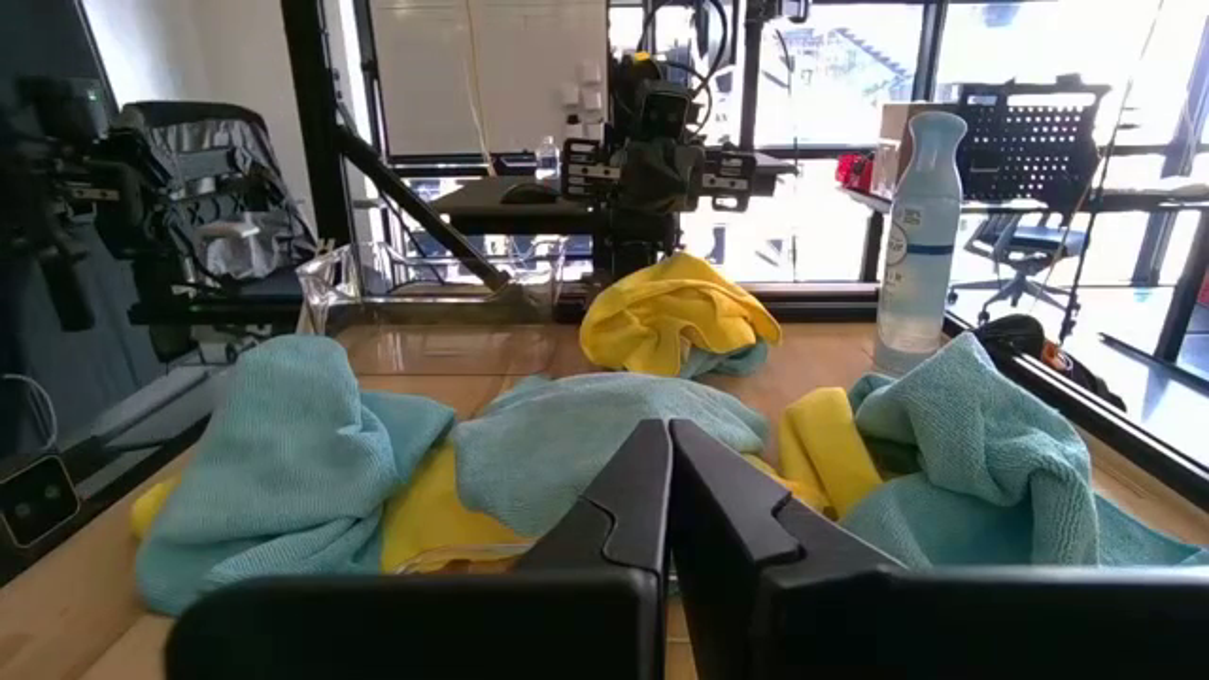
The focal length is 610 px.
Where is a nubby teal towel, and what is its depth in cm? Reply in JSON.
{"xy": [996, 503], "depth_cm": 30.4}
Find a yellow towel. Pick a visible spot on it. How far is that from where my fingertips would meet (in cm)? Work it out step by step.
Where the fingertips would meet: at (675, 446), depth ~ 10.9 cm
Yellow towel: at (673, 308), depth ~ 59.3 cm
Ahead = object depth - fingertip depth = 59.3 - 10.9 = 48.4 cm
Right of the fingertips ~ 4.5 cm
Down from the fingertips ~ -5.1 cm
Total distance = sqrt(ahead**2 + right**2 + down**2) = sqrt(48.4**2 + 4.5**2 + (-5.1)**2) = 48.9 cm
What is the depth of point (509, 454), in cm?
32.8
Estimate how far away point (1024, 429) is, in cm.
31.3
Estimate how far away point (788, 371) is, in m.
0.618
